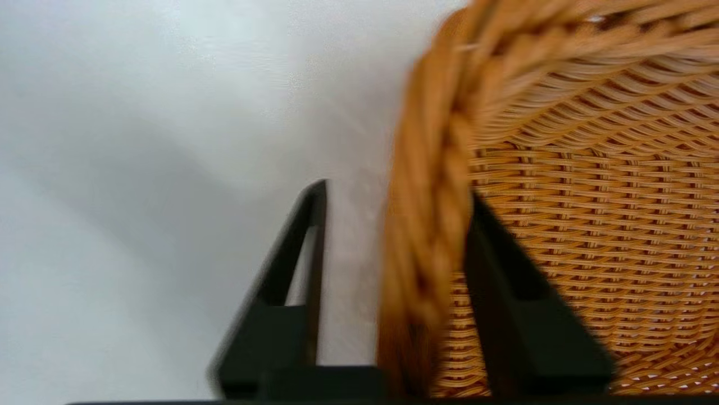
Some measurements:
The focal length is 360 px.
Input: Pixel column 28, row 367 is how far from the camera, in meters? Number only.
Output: 0.125
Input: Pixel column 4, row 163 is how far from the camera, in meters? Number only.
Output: 0.110
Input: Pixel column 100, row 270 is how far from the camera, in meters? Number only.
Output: 0.124
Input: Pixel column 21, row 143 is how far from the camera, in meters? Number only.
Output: 0.110
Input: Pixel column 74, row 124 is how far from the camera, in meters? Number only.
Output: 0.113
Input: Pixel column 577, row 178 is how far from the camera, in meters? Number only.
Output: 0.156
